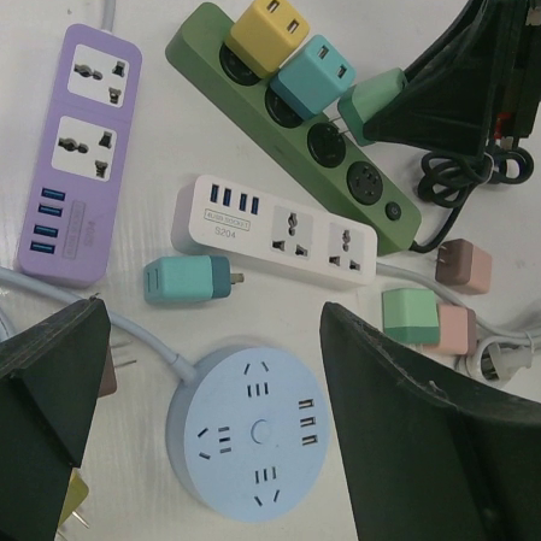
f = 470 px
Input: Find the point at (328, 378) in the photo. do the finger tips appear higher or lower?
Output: Higher.
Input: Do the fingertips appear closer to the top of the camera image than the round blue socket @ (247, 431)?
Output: Yes.
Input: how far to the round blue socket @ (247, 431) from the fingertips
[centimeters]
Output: 17.5 cm.
